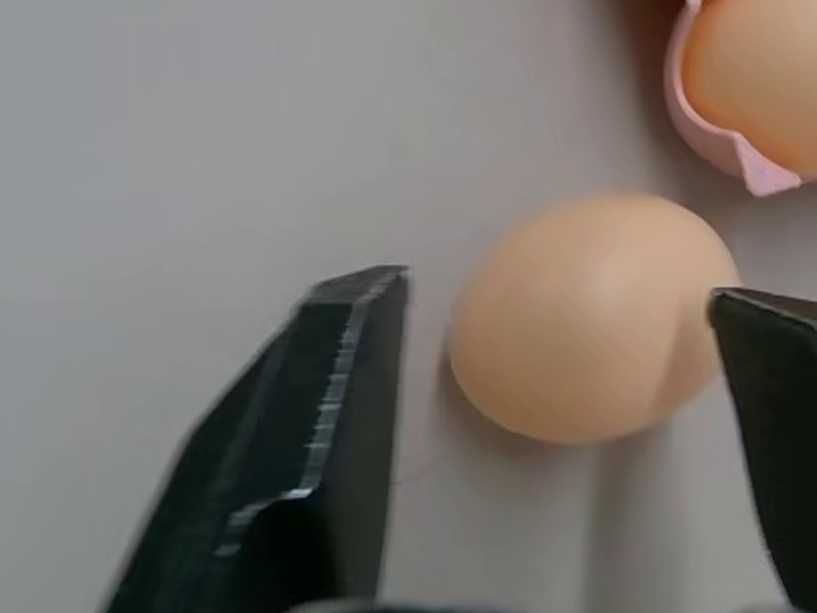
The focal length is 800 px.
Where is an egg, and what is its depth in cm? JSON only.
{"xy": [581, 340], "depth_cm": 10.7}
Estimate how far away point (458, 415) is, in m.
0.124
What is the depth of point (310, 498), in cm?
6.1
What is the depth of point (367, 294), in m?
0.085
